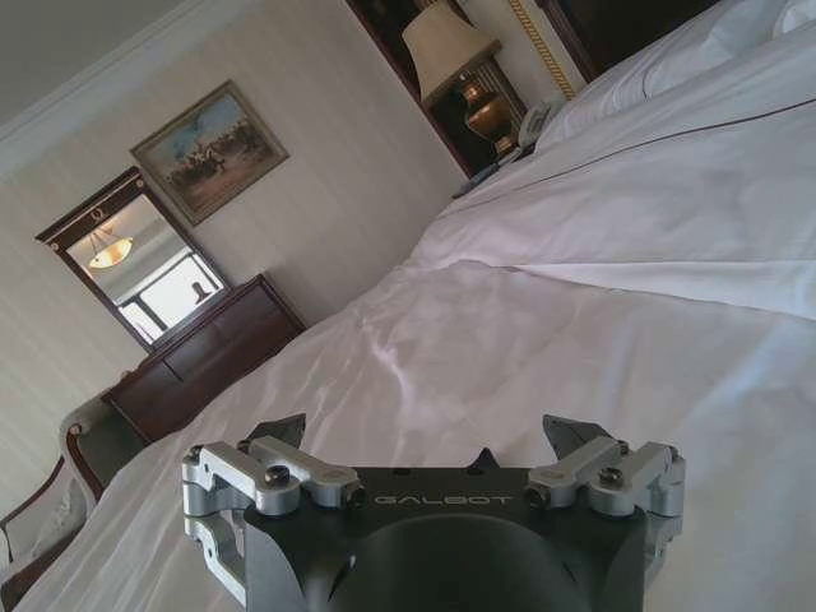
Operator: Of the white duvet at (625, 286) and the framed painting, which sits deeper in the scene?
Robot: the framed painting
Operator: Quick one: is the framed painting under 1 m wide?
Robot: yes
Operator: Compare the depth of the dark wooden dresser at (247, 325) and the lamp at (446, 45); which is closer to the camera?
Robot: the lamp
